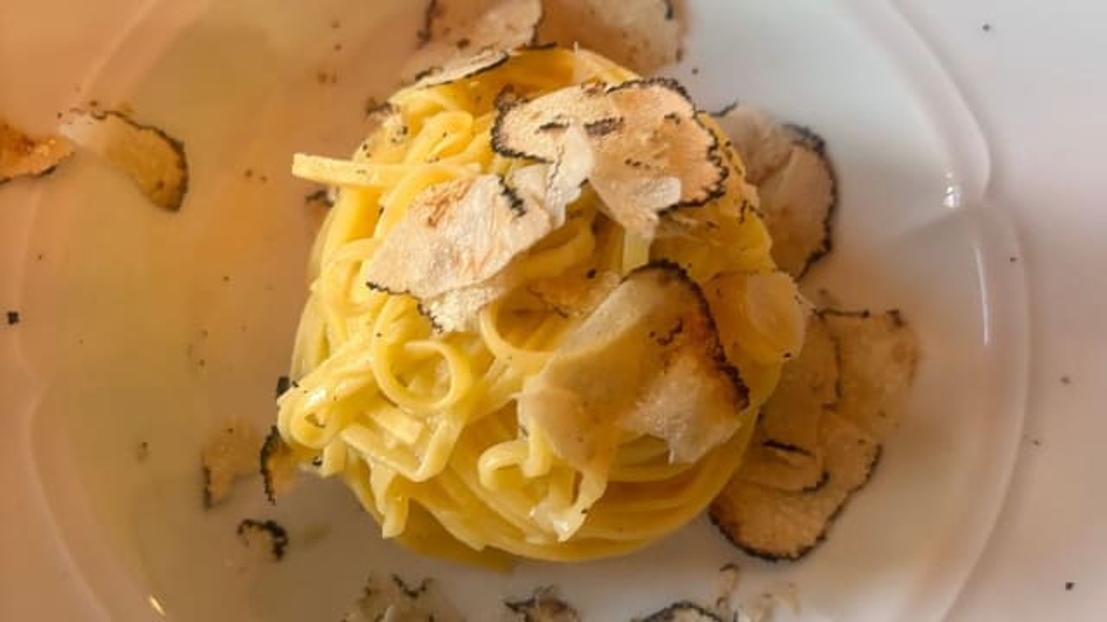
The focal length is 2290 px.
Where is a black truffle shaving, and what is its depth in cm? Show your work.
Pixel: (168, 140)
Opposite edges: (118, 111), (187, 194)
Size in pixels = sqrt((187 - 118)**2 + (194 - 111)**2) = 108 px
Actual size ~ 2.0 cm
Depth = focal length * actual size / size in pixels = 2290 * 2.0 / 108 = 42.4 cm
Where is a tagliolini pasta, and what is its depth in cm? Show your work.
Pixel: (481, 370)
Opposite edges: (372, 132), (642, 541)
Size in pixels = sqrt((642 - 372)**2 + (541 - 132)**2) = 490 px
Actual size ~ 8.4 cm
Depth = focal length * actual size / size in pixels = 2290 * 8.4 / 490 = 39.3 cm
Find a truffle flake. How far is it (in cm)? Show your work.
Pixel: (787, 184)
Opposite edges: (756, 109), (817, 260)
Size in pixels = sqrt((817 - 756)**2 + (260 - 109)**2) = 163 px
Actual size ~ 3.0 cm
Depth = focal length * actual size / size in pixels = 2290 * 3.0 / 163 = 42.1 cm
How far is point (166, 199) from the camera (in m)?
0.420
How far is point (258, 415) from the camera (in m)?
0.422
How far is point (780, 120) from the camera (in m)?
0.424
